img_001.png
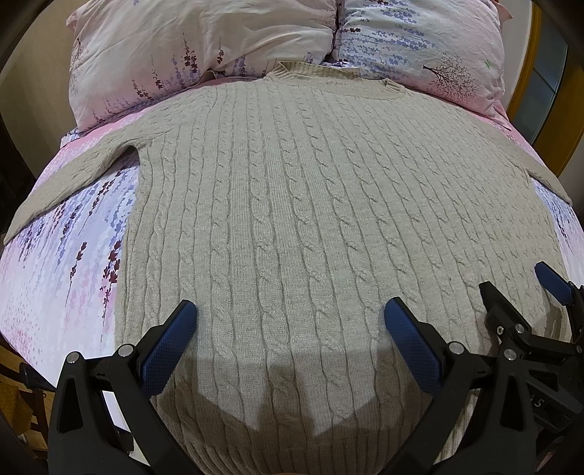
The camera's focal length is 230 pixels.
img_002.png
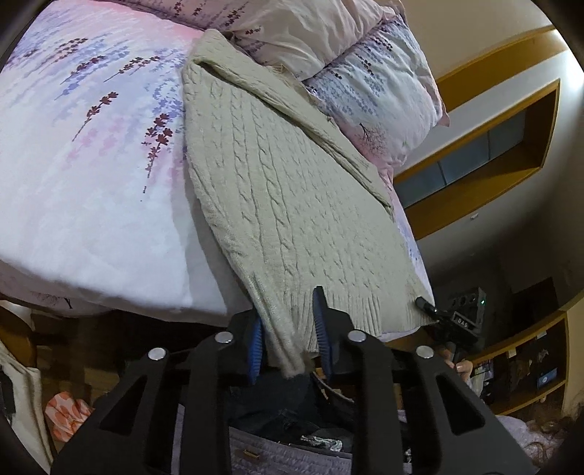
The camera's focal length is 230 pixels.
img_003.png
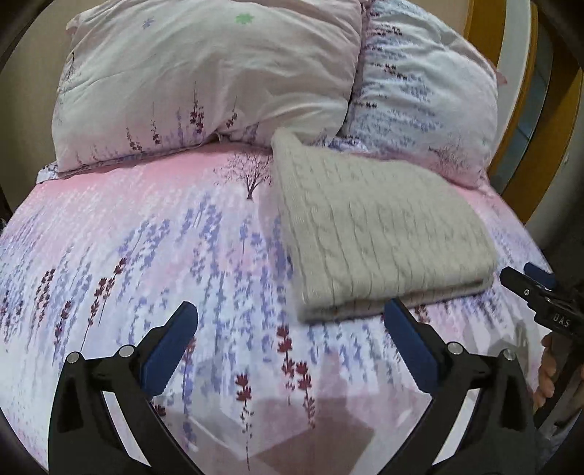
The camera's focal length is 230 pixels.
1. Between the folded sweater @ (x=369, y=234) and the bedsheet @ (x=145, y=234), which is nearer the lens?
Between the bedsheet @ (x=145, y=234) and the folded sweater @ (x=369, y=234), the one more in the foreground is the folded sweater.
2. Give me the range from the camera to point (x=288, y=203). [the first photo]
Point (x=288, y=203) sits 14.4 cm from the camera.
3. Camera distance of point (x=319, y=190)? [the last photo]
Point (x=319, y=190) has a depth from the camera of 17.2 cm.
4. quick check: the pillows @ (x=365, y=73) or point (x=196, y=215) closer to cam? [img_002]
When the pillows @ (x=365, y=73) and point (x=196, y=215) are compared by distance to the camera, the closer is point (x=196, y=215).
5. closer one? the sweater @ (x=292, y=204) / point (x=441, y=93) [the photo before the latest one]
Between the sweater @ (x=292, y=204) and point (x=441, y=93), the one that comes first in depth is the sweater @ (x=292, y=204).
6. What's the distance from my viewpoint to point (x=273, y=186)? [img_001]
The camera depth at point (x=273, y=186) is 15.2 cm.
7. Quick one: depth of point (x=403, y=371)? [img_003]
Seen from the camera, point (x=403, y=371) lies at a depth of 12.6 cm.
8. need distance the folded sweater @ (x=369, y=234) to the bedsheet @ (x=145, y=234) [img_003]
The distance separating the folded sweater @ (x=369, y=234) and the bedsheet @ (x=145, y=234) is roughly 20.0 cm.
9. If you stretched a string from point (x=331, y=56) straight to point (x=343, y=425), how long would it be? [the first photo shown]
The 3D distance between point (x=331, y=56) and point (x=343, y=425) comes to 48.8 cm.
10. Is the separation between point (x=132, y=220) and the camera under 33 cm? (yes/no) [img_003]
yes
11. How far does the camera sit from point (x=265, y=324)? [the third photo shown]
From the lens, point (x=265, y=324) is about 14.3 cm away.
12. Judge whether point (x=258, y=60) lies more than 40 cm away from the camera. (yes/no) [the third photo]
no
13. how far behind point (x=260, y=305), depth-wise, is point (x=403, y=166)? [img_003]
From the camera, point (x=403, y=166) is more distant than point (x=260, y=305) by 11.4 cm.
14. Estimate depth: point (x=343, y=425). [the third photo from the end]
The camera depth at point (x=343, y=425) is 7.6 cm.
